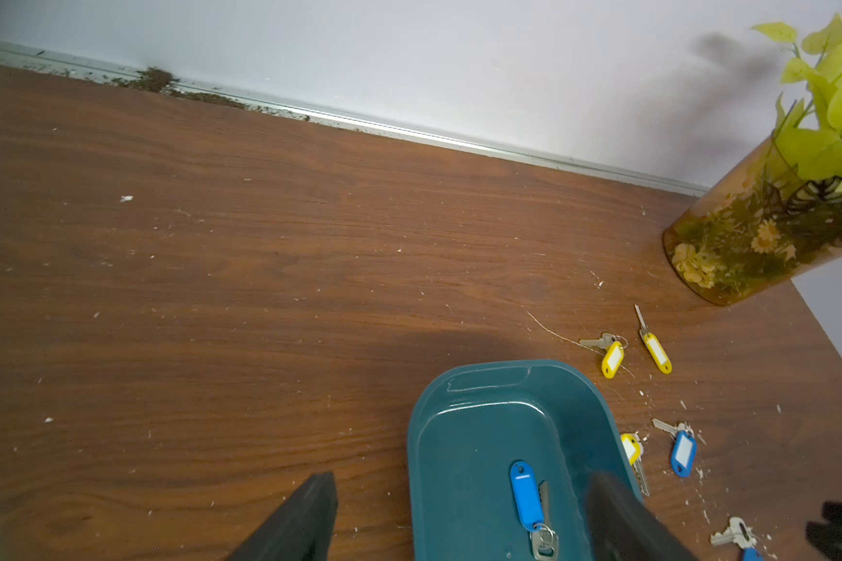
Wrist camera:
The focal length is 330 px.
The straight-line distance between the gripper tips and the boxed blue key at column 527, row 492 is 21.2 centimetres.
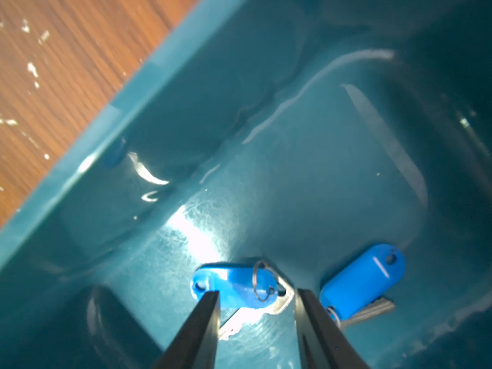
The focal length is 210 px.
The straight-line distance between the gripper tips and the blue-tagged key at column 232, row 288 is 2.4 centimetres.
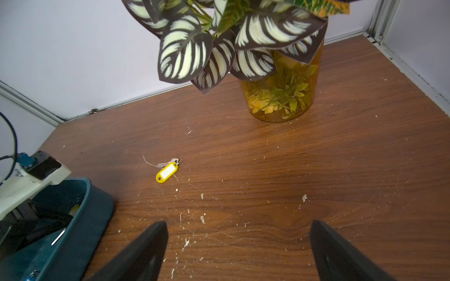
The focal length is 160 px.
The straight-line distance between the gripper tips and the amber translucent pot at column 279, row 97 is 23.1 centimetres.
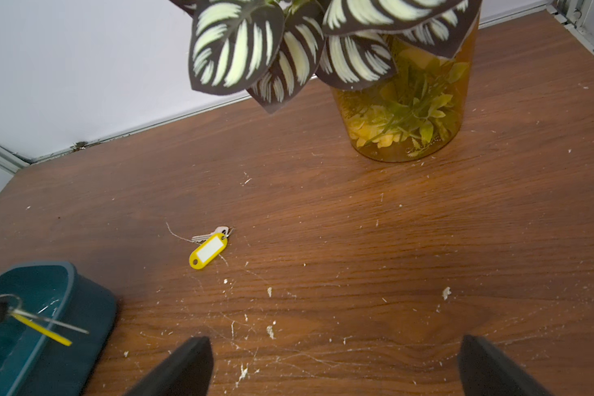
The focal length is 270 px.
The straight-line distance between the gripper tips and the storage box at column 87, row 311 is 31.1 centimetres.
